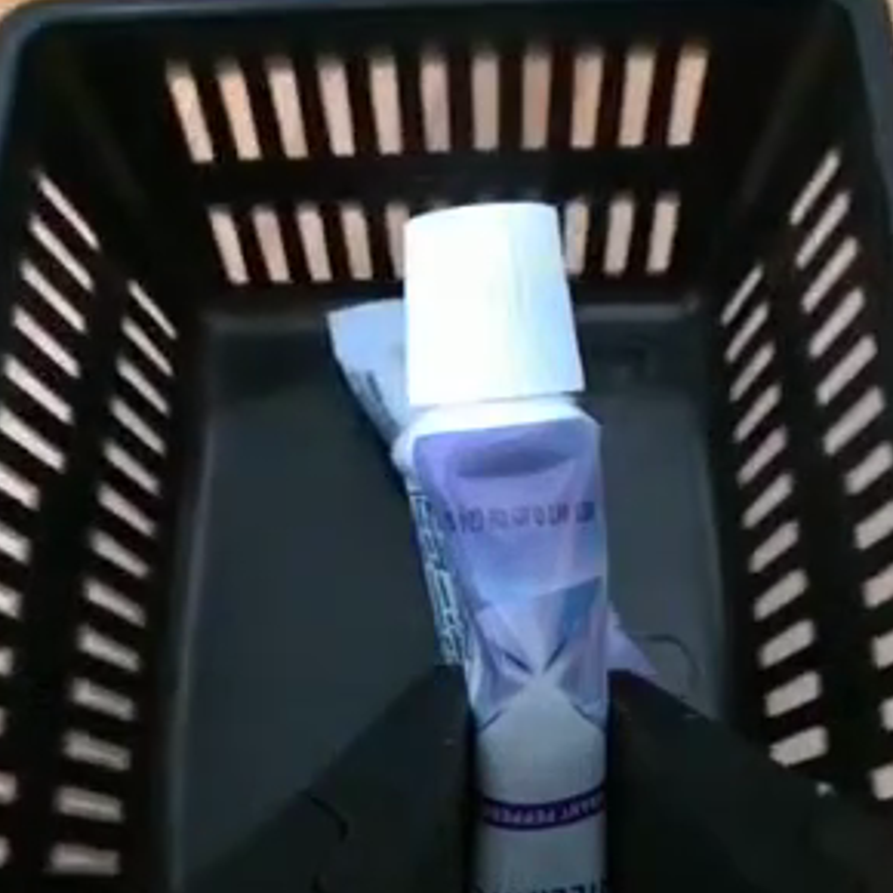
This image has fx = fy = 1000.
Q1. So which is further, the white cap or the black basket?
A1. the black basket

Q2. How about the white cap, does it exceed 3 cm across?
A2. nope

